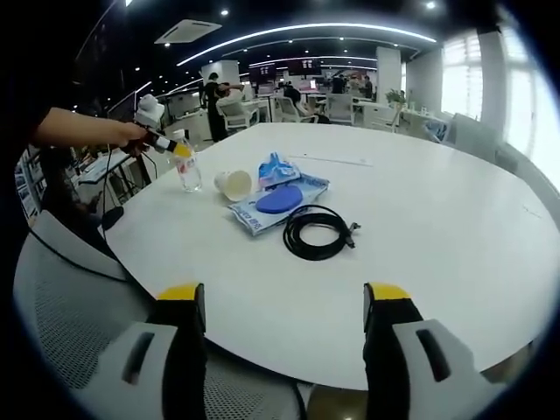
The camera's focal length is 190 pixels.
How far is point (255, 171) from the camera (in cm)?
54.7
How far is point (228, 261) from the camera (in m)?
0.280
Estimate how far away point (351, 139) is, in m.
0.778
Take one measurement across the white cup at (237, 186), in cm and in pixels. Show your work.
Actual size ≈ 8.6 cm
Edges: (215, 186), (251, 186)
Size in the image = 251 − 215 = 36 px
